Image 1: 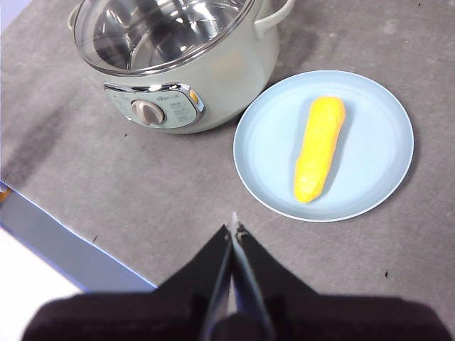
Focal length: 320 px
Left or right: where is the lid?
Left
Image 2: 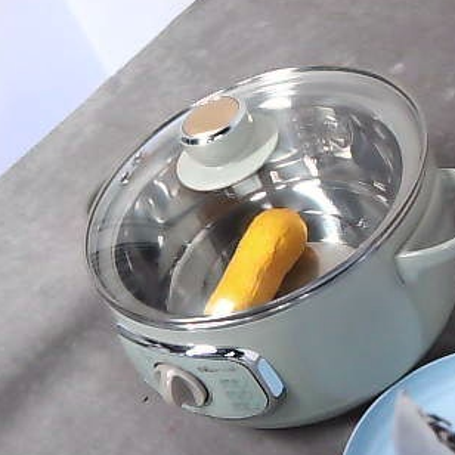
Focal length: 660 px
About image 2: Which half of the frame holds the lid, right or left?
Right
